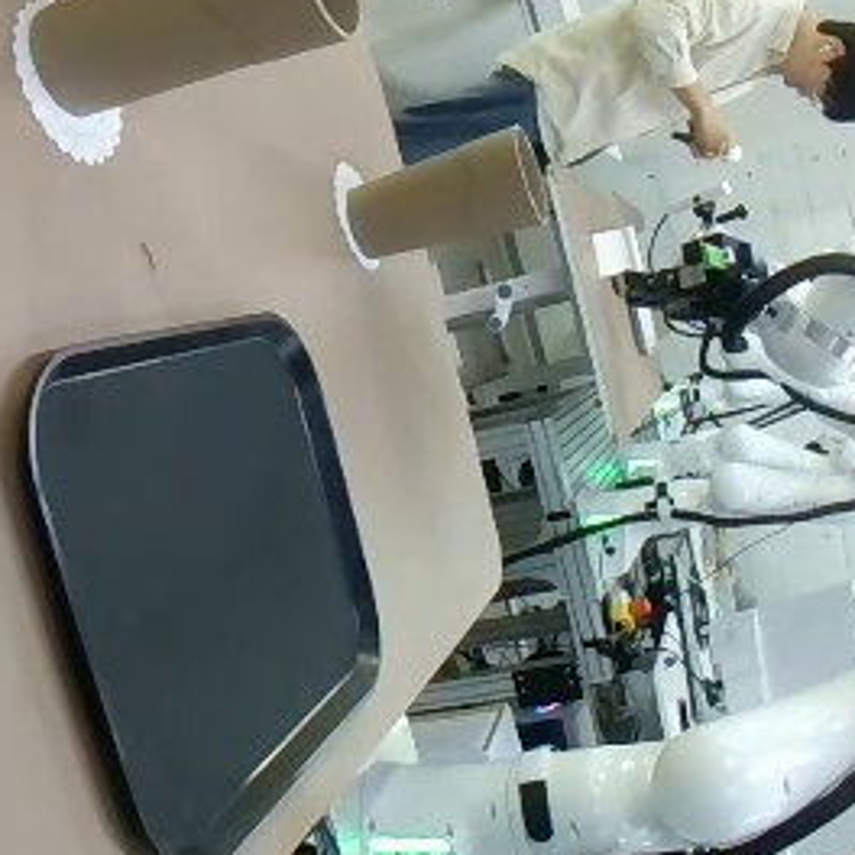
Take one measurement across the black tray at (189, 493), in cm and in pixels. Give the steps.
Real span: about 26.3 cm
Edge pixels: (146, 337), (268, 807)
Apparent span = sqrt((268 - 146)^2 + (807 - 337)^2) = 486 px
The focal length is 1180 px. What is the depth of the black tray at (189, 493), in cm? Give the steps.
Depth = focal length * real span / apparent span = 1180 * 26.3 / 486 = 63.9 cm
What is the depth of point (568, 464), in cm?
255.3
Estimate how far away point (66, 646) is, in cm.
51.1
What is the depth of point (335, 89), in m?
1.01
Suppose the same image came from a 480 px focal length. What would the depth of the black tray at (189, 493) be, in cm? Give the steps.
Depth = focal length * real span / apparent span = 480 * 26.3 / 486 = 26.0 cm
